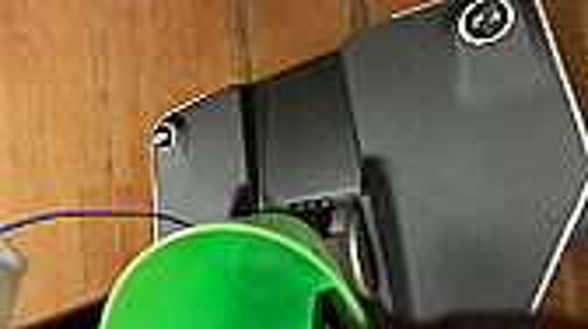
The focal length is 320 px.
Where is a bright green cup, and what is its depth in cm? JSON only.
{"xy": [232, 274], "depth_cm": 17.2}
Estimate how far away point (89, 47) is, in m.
1.162
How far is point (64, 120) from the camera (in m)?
1.235
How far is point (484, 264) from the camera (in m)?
0.349
